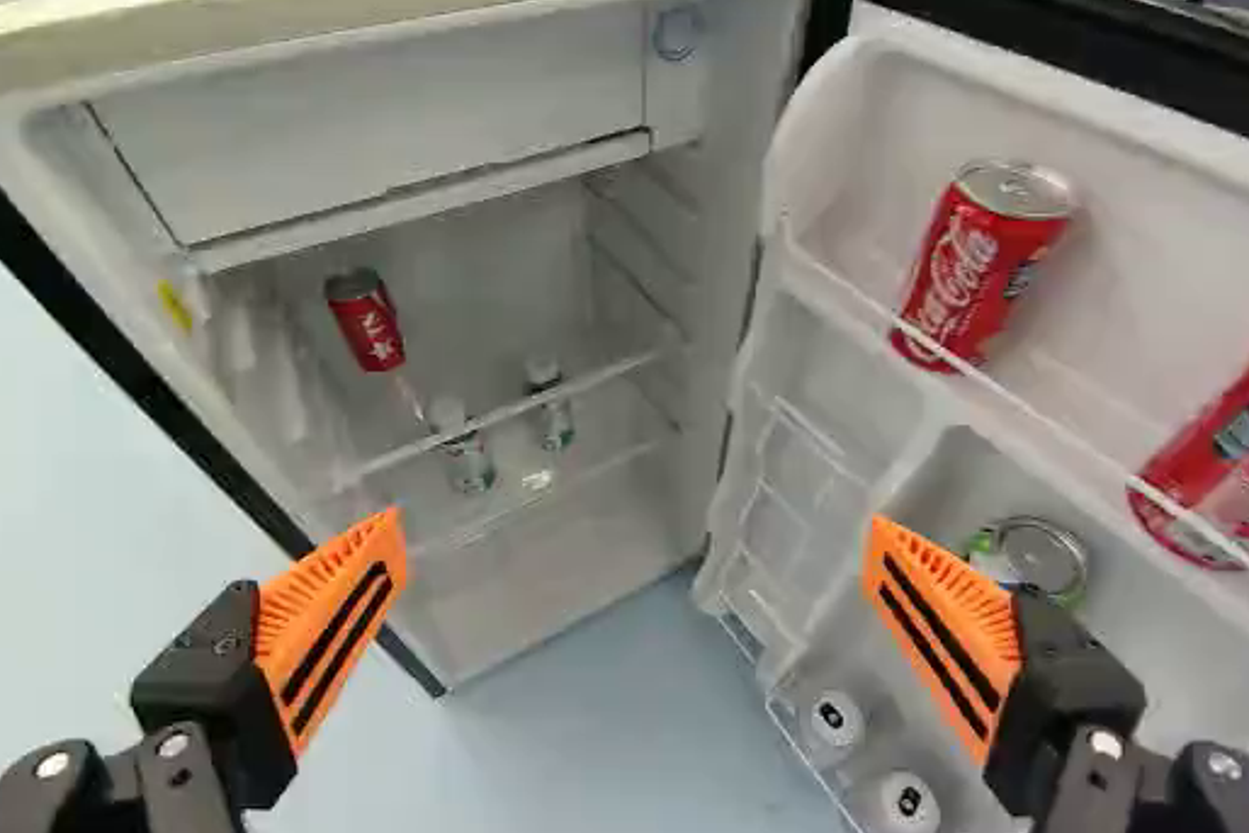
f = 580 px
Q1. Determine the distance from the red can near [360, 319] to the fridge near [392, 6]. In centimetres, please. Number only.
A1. 37.9

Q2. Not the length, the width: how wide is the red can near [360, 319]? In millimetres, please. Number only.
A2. 59

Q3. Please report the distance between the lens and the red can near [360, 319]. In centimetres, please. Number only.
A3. 58.1

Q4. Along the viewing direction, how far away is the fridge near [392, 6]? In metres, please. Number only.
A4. 0.257

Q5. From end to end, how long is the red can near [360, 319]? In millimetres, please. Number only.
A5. 109

